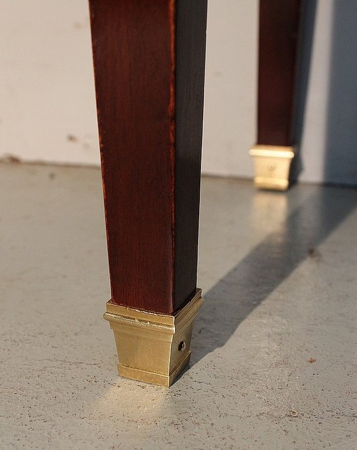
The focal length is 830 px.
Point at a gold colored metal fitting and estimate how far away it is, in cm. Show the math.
Position in the image: (153, 341)
Opposite edges: (117, 349), (191, 332)
Apparent size = sqrt((191 - 117)^2 + (349 - 332)^2) = 76 px
Physical size ≈ 3.7 cm
Depth = focal length * physical size / apparent size = 830 * 3.7 / 76 = 40.4 cm
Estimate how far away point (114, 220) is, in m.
0.388
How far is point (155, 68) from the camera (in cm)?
35.4
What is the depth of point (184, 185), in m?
0.380
